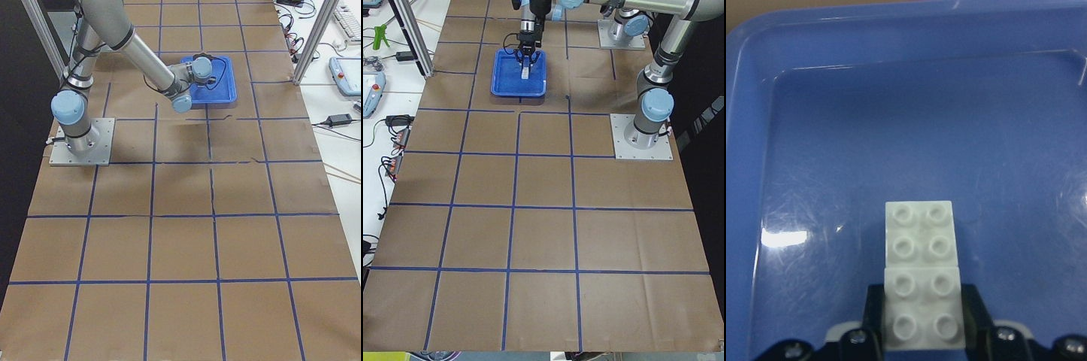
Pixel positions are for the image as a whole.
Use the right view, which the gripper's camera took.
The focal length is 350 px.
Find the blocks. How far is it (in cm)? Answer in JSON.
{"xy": [921, 248], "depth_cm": 15.5}
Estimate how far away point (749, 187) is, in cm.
19.0
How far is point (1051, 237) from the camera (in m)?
0.180
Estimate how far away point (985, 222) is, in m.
0.185
